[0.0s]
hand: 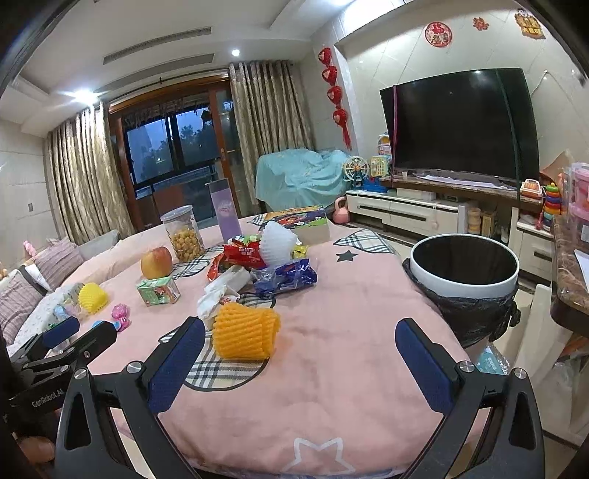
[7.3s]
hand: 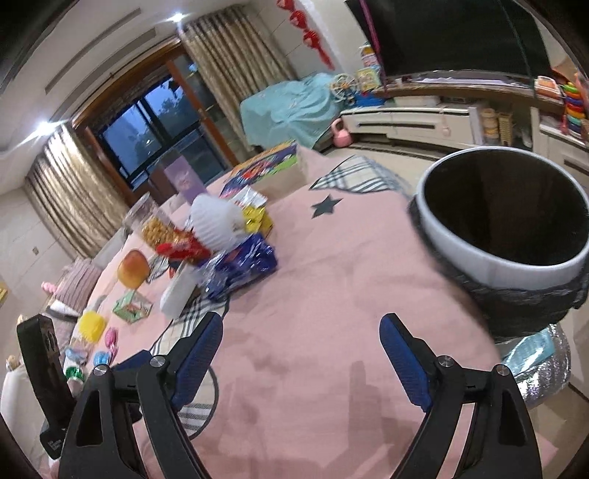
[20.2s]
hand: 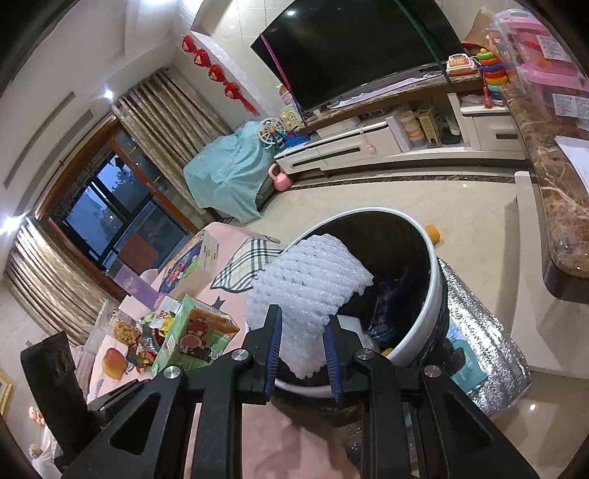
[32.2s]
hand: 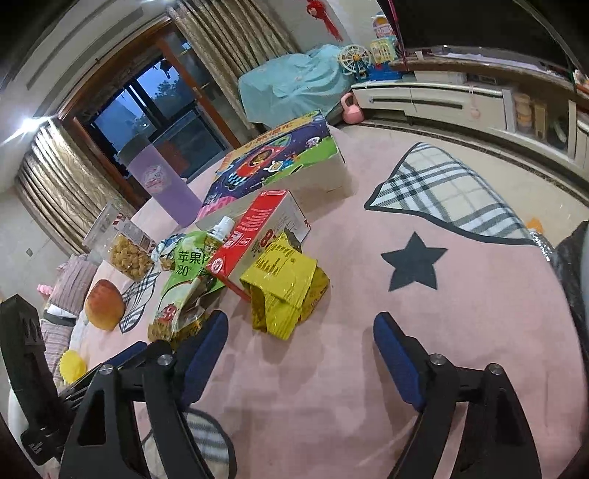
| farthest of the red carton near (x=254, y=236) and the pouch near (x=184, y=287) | The pouch |
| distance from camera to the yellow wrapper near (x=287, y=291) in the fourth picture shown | 0.11 m |
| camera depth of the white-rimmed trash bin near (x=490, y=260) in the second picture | 0.10 m |
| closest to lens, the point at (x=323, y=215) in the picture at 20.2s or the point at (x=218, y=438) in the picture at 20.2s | The point at (x=218, y=438) in the picture at 20.2s |
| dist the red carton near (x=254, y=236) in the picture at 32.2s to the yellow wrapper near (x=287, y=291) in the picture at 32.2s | 0.06 m |
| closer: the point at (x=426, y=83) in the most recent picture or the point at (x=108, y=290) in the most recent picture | The point at (x=108, y=290) in the most recent picture |
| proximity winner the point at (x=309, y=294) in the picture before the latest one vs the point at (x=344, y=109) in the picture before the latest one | The point at (x=309, y=294) in the picture before the latest one |
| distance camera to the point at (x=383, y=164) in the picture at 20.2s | 1.18 m |
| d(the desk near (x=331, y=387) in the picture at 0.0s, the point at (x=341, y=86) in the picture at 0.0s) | 2.43 m |
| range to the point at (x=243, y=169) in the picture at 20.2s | 1.76 m |
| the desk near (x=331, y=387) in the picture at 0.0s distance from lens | 0.19 m |
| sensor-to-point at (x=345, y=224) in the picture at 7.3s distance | 0.25 m |
